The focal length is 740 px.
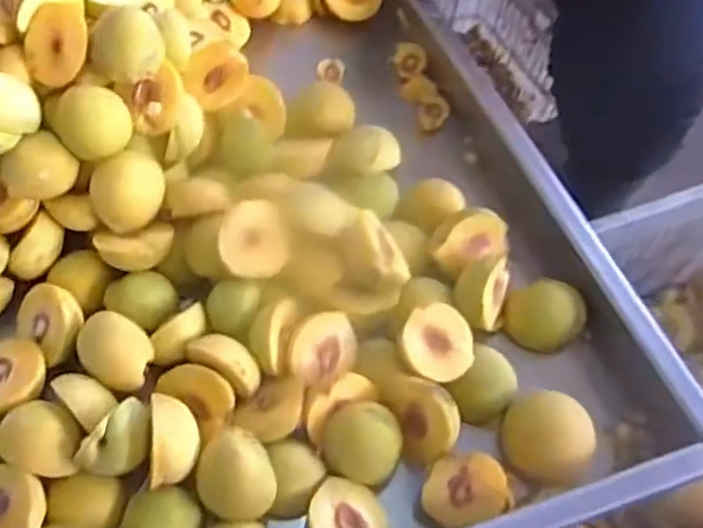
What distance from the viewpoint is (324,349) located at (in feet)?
1.95

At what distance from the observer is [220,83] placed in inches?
27.55

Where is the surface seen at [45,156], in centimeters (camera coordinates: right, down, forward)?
(-25.6, -9.0, 59.1)

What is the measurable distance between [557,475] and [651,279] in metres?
0.60

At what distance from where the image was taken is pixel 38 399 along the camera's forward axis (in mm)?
543

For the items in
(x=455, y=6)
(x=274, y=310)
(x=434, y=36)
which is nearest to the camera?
(x=274, y=310)

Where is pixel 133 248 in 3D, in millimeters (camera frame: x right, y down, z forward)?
(-189, -13, 619)

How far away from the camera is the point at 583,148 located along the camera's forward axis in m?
0.92

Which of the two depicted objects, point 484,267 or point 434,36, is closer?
point 484,267

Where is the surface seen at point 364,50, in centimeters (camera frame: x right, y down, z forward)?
(1.1, -25.9, 92.2)

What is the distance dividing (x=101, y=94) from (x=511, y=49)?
800 mm

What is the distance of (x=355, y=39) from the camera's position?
92.0 centimetres

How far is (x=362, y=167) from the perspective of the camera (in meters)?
0.70

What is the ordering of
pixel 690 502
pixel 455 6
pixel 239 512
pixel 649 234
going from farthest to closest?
pixel 455 6
pixel 649 234
pixel 690 502
pixel 239 512

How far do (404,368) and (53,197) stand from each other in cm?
32.8

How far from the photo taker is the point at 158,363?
22.42 inches

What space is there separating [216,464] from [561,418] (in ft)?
0.89

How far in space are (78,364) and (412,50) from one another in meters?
0.49

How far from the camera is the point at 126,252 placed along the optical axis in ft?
2.02

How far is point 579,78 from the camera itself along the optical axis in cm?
91.6

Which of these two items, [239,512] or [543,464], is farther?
[543,464]

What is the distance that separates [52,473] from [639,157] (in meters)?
0.71

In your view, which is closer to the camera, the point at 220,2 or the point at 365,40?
the point at 220,2
